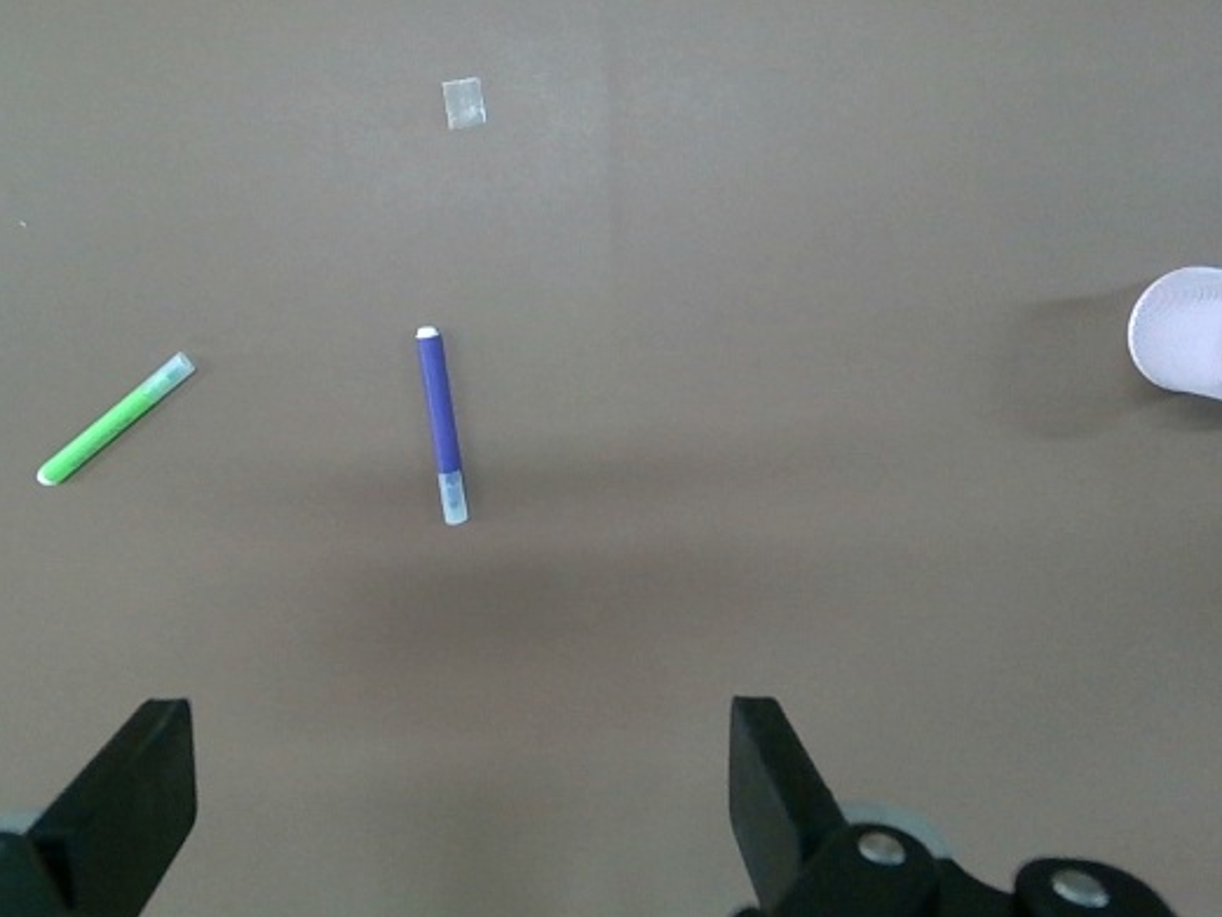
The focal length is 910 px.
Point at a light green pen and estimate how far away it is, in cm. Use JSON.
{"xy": [62, 465], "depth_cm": 61.3}
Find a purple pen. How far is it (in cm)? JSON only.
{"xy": [432, 355], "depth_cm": 59.5}
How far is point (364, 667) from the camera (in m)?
0.634
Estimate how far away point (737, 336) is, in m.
0.597
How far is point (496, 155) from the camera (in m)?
0.588
